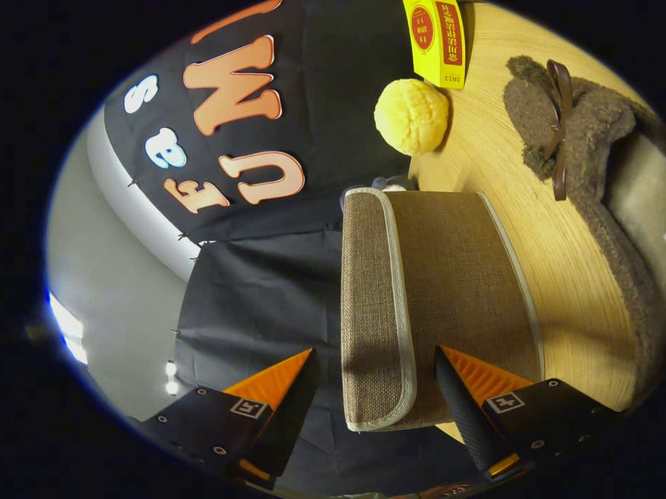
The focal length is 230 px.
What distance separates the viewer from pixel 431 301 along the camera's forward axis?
6.58 inches

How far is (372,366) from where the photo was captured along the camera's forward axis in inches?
5.20

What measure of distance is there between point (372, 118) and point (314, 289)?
0.789m

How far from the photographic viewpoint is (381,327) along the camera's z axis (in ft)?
0.481

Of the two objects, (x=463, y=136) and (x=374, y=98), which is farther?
(x=374, y=98)

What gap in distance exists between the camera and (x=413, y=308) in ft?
0.548

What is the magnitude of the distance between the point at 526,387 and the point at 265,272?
1.108 m

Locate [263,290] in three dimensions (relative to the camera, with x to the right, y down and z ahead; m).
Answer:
(-0.332, 0.213, 1.029)

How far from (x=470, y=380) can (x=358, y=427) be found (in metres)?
0.087

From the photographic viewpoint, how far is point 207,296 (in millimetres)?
1091

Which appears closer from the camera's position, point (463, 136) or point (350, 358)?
point (350, 358)

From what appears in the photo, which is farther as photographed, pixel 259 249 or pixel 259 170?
pixel 259 249

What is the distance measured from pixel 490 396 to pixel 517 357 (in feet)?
0.333

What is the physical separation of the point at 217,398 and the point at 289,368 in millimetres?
53

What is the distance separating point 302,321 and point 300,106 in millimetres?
903

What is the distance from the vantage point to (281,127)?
0.625 m

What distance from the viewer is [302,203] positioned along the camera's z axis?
0.991 metres

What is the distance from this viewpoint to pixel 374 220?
20.1 cm

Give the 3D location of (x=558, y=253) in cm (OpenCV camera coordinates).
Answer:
(17.0, 0.1, 11.1)

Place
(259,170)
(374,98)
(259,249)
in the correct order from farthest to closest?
(259,249)
(259,170)
(374,98)

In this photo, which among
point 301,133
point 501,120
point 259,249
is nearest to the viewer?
point 501,120

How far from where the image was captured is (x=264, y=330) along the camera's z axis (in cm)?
91.4

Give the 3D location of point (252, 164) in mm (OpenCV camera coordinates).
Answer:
(-320, -365, 775)
